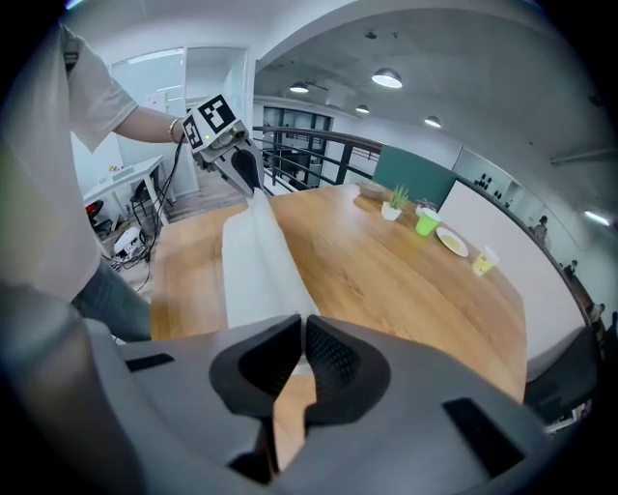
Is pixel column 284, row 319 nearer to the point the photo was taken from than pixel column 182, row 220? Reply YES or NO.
YES.

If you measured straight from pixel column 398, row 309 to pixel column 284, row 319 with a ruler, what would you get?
Approx. 0.237 m.

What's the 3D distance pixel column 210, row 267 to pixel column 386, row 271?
Approx. 0.370 m.

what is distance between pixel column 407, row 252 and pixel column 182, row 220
Approx. 0.651 m.

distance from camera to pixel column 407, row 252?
Approx. 0.349 m.

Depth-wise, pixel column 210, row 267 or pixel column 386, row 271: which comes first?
Pixel column 210, row 267.

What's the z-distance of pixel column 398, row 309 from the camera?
Approx. 0.230 m.

